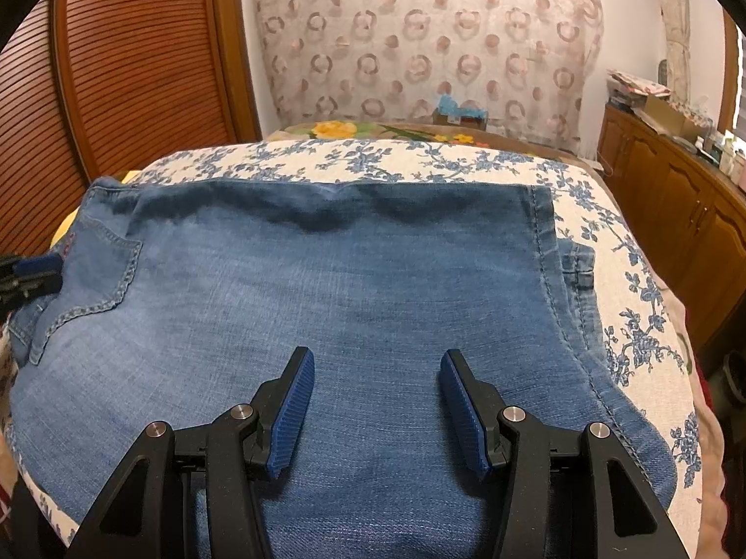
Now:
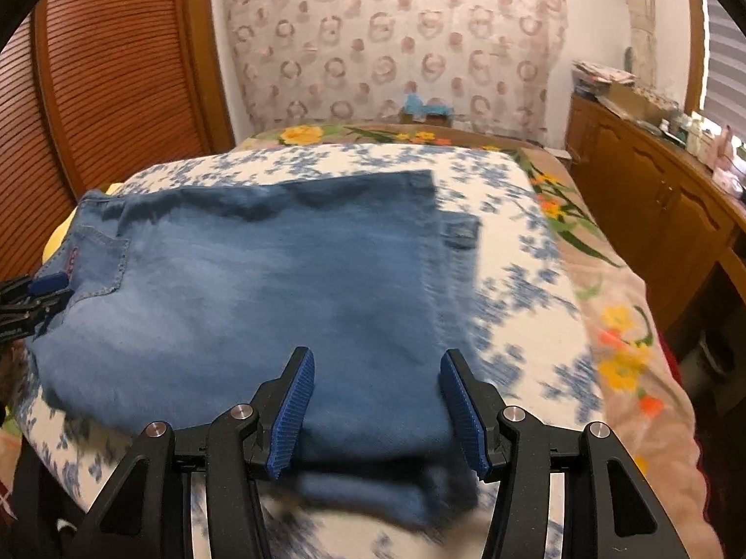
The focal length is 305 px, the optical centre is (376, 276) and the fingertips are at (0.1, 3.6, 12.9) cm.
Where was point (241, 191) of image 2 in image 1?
[295, 190]
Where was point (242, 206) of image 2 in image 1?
[300, 211]
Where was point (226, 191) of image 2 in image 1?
[271, 188]
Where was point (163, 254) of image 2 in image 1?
[185, 267]
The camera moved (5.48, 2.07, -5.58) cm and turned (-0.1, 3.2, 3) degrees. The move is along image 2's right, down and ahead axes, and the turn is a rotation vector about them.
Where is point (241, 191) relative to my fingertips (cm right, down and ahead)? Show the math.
Match in image 1: (295, 190)
Lens distortion: too large to triangulate
Depth by eye ≈ 24.6 cm
Right of the camera ≈ -12.1 cm
Down from the camera ≈ -7.6 cm
From the fingertips = (right, down, depth) − fingertips = (-12.1, -7.6, 24.6) − (0.1, 3.6, 12.9) = (-12.2, -11.2, 11.7) cm
Between the fingers? no
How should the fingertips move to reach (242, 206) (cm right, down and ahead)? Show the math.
Match in image 1: (300, 211)
Lens distortion: too large to triangulate
Depth by eye ≈ 24.4 cm
Right of the camera ≈ -11.7 cm
Down from the camera ≈ -6.1 cm
From the fingertips = (right, down, depth) − fingertips = (-11.7, -6.1, 24.4) − (0.1, 3.6, 12.9) = (-11.8, -9.7, 11.5) cm
Between the fingers? no
